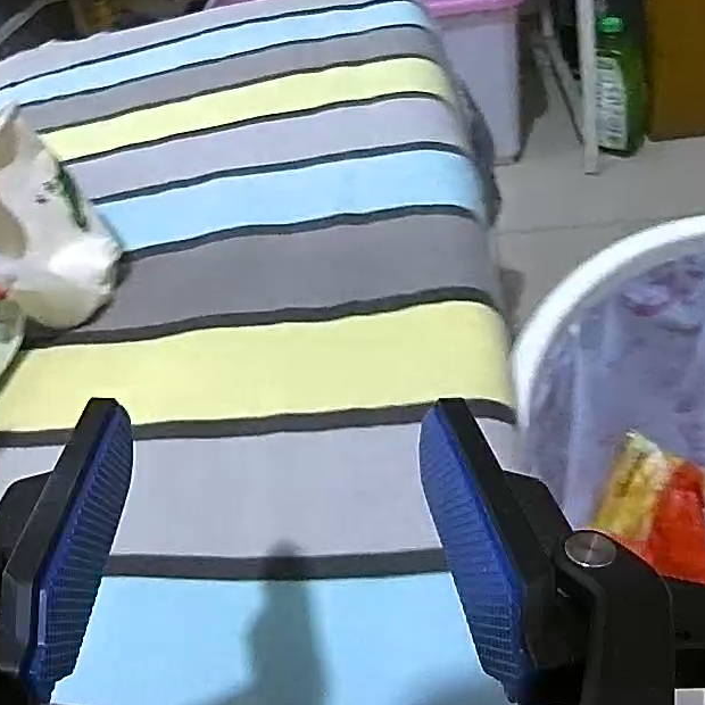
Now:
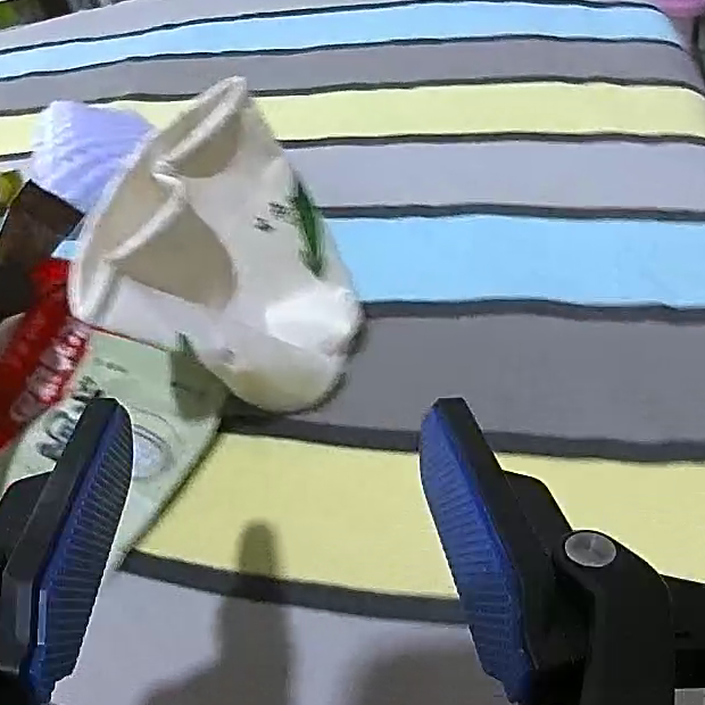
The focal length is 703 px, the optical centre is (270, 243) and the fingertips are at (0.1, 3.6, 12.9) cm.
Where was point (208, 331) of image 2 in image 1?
[4, 272]
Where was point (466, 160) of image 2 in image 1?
[217, 143]
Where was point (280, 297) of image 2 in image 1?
[58, 248]
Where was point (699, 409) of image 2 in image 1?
[373, 279]
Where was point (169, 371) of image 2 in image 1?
out of view
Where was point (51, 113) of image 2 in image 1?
out of view
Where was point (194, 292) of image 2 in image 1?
out of view
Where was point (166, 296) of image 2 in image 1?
out of view
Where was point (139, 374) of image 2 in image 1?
out of view
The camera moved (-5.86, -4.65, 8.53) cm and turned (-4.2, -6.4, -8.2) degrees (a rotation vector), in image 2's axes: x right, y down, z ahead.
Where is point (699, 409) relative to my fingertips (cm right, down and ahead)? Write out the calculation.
Match in image 1: (373, 279)
Lens distortion: too large to triangulate
Estimated depth: about 17.2 cm
Right of the camera: about 12.5 cm
Down from the camera: about 4.8 cm
From the fingertips = (right, down, depth) - fingertips = (12.5, 4.8, 17.2) - (0.1, 3.6, 12.9) = (12.4, 1.2, 4.3) cm
Between the fingers? no
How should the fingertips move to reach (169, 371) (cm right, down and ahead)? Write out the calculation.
Match in image 1: out of view, so can't triangulate
Estimated depth: about 22.0 cm
Right of the camera = (x - centre x) * depth / focal length = (169 - 270) * 22.0 / 703 = -3.2 cm
Down from the camera = (y - centre y) * depth / focal length = (371 - 243) * 22.0 / 703 = 4.0 cm
From the fingertips = (right, down, depth) - fingertips = (-3.2, 4.0, 22.0) - (0.1, 3.6, 12.9) = (-3.3, 0.4, 9.1) cm
Between the fingers? no
